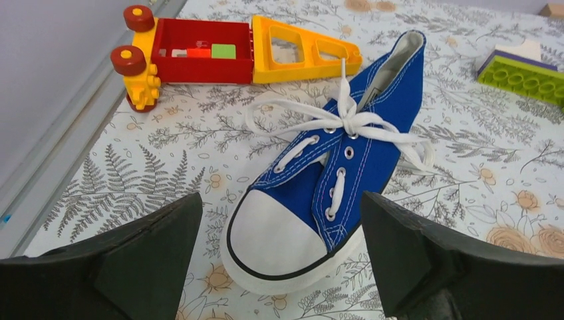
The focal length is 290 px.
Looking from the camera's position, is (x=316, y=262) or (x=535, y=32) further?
(x=535, y=32)

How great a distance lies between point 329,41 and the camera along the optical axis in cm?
32.4

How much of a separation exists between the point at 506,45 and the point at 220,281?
45.0 centimetres

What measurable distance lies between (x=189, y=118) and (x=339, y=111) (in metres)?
0.155

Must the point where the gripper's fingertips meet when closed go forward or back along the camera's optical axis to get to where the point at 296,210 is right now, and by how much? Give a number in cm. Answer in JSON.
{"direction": "forward", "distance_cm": 4.8}

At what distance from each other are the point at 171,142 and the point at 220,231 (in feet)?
0.339

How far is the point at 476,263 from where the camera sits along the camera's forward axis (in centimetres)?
6.0

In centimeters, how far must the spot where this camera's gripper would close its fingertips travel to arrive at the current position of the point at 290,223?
4.9

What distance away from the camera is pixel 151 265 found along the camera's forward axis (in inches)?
3.73

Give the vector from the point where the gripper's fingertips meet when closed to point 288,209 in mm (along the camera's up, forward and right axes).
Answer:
(-13, 47, 6)

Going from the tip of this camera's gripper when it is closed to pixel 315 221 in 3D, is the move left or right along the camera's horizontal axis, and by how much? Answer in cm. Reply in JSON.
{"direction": "right", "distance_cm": 2.4}

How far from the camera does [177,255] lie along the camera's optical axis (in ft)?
0.389

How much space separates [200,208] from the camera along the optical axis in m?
0.152

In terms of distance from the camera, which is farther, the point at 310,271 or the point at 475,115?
the point at 475,115

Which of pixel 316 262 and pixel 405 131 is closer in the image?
pixel 316 262

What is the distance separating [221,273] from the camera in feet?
0.702

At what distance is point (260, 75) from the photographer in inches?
11.11

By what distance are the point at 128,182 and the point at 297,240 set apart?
0.162 metres

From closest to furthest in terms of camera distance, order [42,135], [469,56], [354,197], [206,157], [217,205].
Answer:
[354,197], [217,205], [206,157], [42,135], [469,56]

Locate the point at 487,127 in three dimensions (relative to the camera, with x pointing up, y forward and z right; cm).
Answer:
(3.7, 29.8, 21.5)

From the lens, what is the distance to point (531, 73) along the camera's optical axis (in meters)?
0.306

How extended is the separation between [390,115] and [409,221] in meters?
0.167

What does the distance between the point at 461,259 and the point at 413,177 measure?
0.697 ft

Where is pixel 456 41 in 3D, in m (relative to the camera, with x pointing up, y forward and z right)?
(0.161, 0.374, 0.229)

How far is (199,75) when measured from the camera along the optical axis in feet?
0.958

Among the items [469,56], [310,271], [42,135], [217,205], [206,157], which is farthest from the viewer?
[469,56]

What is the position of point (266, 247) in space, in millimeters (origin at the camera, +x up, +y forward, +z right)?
(-54, 185, -11)
